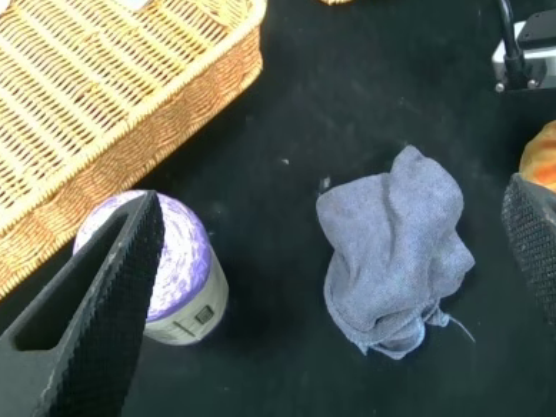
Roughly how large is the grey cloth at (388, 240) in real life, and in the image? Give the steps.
Real size ≈ 11.2 cm
Edge pixels: (356, 182), (436, 324)
Apparent size = √((436 − 356)² + (324 − 182)²) = 163 px
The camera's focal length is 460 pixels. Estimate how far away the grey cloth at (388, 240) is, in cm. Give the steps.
Depth = focal length × real size ÷ apparent size = 460 × 11.2 ÷ 163 = 31.6 cm
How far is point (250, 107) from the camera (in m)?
0.37
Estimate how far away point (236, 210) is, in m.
0.34
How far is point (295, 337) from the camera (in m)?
0.31
